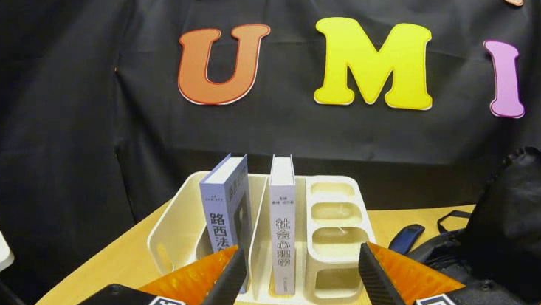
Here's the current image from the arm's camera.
Q1. Tell which is farther away: the point at (181, 274) or the point at (399, 91).
A1. point at (399, 91)

Q2. Tell which is farther away: the point at (206, 290) or the point at (263, 62).
A2. point at (263, 62)

Q3. camera to the point at (414, 46) distance pls
[centimetres] Number only.
A3. 49.9

Q4. Work out how far the point at (387, 58) is from the camera's viewpoint. [centimetres] Number only.
A4. 53.0

Q5. What's the straight distance from the point at (414, 46) over to the point at (263, 62) (centimetres)? Number only.
A5. 44.1

Q6. Roughly how far is the point at (399, 91) from the point at (206, 290) in the actual scene (centimetres)? Number only.
A6. 64.2

Q7. What is the depth value of the point at (335, 132) (centimetres)? Number only.
A7. 60.2

